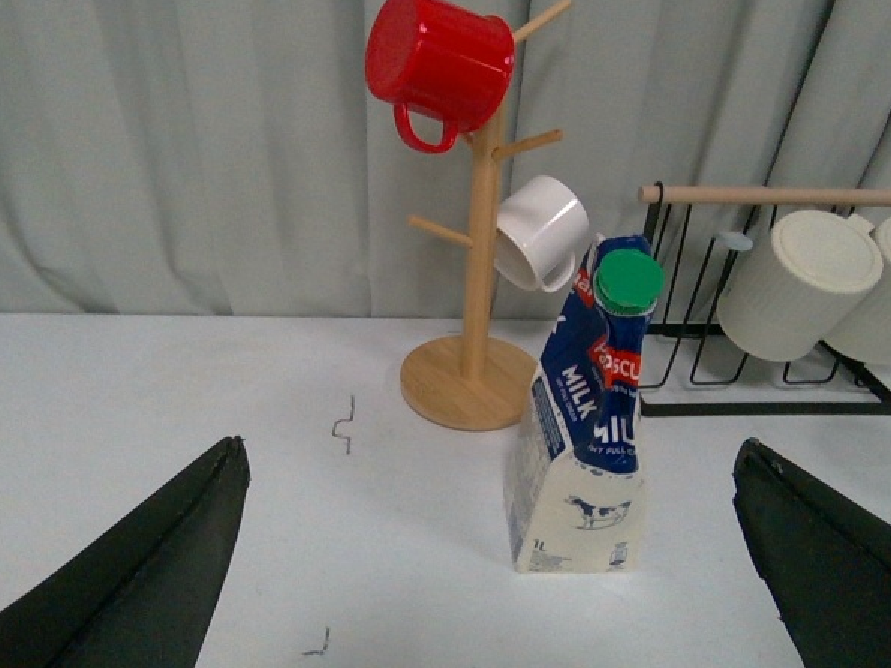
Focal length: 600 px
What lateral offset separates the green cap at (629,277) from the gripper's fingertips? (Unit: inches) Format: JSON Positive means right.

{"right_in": 3.5}

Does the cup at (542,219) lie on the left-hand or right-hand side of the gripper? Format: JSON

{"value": "right"}

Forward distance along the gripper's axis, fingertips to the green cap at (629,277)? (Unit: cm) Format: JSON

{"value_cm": 17.7}

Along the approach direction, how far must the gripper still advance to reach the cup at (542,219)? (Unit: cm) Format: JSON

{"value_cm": 36.8}

